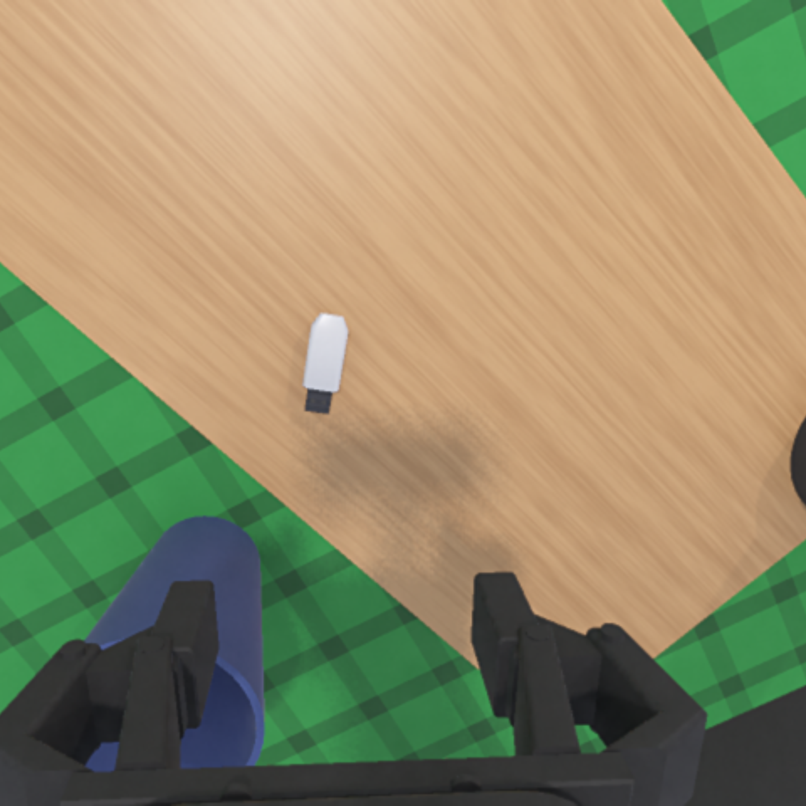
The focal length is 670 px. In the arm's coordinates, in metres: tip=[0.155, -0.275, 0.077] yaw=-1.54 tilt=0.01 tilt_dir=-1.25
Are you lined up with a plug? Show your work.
Plug: at (324, 361)
Going straight down, the gripper lands at: (335, 394)
Error right in the image ~ -0.004 m
Error up in the image ~ 0.018 m
Image right, in the arm's axes = (cos(yaw), sin(yaw)) = (cos(-1.54), sin(-1.54)) = (0.031, -1.000)
Image up, in the arm's axes = (-sin(yaw), cos(yaw)) = (1.000, 0.031)
Move = error right * image right + error up * image up = -0.004 * (0.031, -1.000) + 0.018 * (1.000, 0.031) = (0.018, 0.005) m
New position = tip + move = (0.155, -0.275) + (0.018, 0.005) = (0.173, -0.270) m
Distance to move = sqrt(0.018**2 + 0.005**2) = 0.019 m
Lined up (within 0.02 m)? 0.019 < 0.02, so yes
